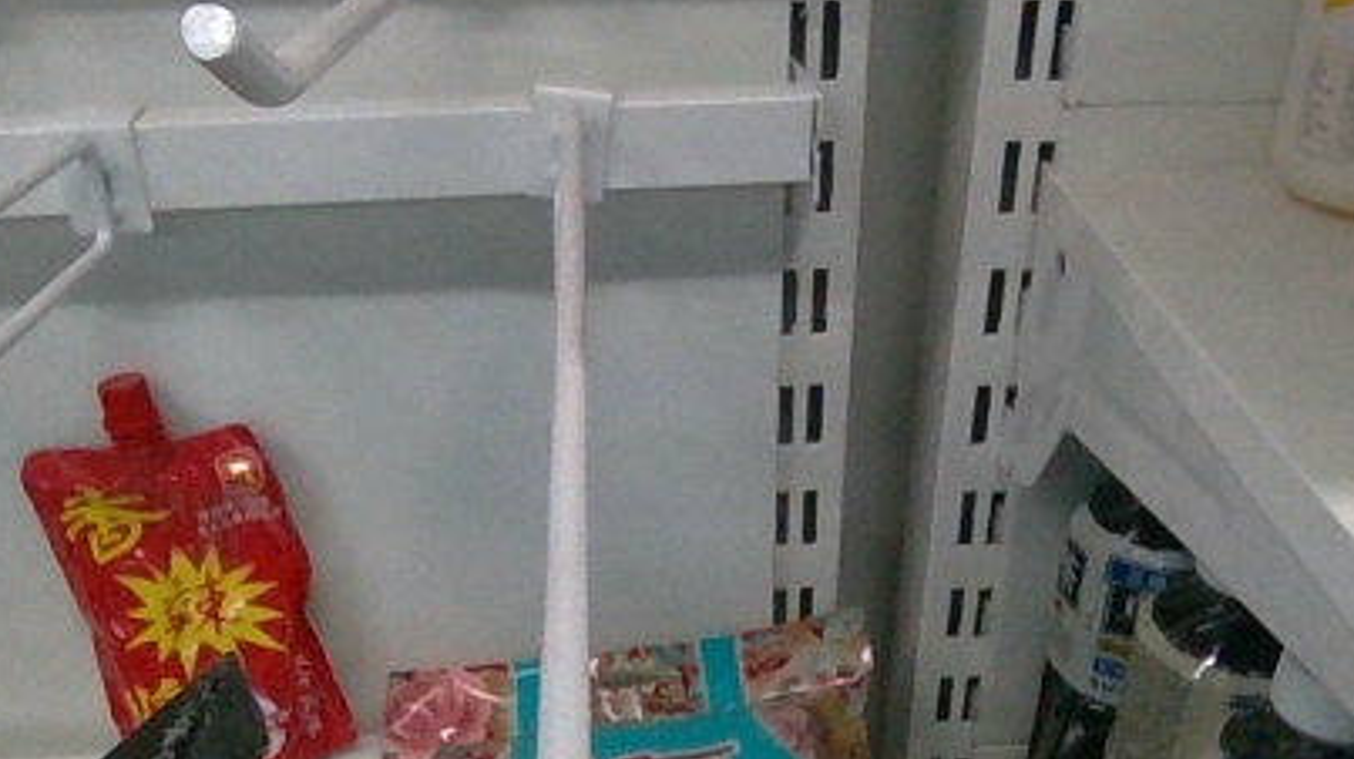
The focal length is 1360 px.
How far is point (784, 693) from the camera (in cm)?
54.3
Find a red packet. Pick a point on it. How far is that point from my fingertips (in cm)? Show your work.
Where the fingertips would meet: pixel (802, 735), depth ≈ 10.0 cm
Red packet: pixel (173, 532), depth ≈ 50.3 cm
Ahead = object depth − fingertip depth = 50.3 − 10.0 = 40.3 cm
Right of the fingertips ≈ -19.9 cm
Down from the fingertips ≈ 1.5 cm
Straight-line distance = √(ahead² + right² + down²) = √(40.3² + (-19.9)² + 1.5²) = 45.0 cm
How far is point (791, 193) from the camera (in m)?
0.492
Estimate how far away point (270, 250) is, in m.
0.463
